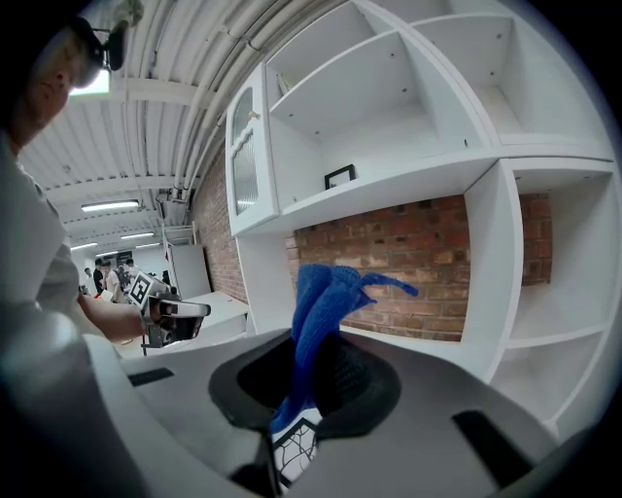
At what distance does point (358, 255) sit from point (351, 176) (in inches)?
11.26

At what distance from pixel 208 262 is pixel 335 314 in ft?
8.583

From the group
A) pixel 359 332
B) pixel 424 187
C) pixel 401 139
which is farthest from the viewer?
pixel 359 332

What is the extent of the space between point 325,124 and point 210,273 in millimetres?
2519

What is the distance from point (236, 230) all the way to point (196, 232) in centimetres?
283.4

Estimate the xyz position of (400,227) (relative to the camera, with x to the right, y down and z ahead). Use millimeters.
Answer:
(295, -94, 439)

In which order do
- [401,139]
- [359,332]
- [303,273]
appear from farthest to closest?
1. [359,332]
2. [401,139]
3. [303,273]

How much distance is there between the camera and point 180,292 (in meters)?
1.696

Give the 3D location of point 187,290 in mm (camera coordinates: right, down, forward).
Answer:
(-1834, 510, 1772)

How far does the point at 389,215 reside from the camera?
456 mm

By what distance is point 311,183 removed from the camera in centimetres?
44.2

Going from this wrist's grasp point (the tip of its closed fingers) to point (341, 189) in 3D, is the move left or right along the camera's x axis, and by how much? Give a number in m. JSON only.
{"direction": "right", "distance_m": 0.058}

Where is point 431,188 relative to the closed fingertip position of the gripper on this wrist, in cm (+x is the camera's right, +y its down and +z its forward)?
(24.6, -18.7, 12.4)

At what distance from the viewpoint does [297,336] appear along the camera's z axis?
0.291 feet

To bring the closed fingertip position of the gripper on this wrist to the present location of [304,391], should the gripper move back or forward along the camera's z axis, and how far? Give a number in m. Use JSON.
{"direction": "back", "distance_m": 0.023}

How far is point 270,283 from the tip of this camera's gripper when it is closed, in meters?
0.558

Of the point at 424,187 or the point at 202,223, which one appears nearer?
the point at 424,187

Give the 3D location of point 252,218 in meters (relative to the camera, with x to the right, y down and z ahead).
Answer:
(-0.168, -0.106, 0.396)

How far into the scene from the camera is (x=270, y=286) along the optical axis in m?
0.631

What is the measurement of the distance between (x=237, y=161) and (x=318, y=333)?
595mm

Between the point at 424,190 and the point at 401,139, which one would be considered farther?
the point at 401,139

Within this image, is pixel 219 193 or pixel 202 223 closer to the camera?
pixel 219 193

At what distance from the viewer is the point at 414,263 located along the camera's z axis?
0.428m

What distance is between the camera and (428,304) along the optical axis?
1.345 feet

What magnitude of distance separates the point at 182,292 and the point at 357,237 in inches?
96.18

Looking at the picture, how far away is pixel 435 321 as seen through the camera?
1.293 ft

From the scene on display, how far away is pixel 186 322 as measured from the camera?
10.24 inches
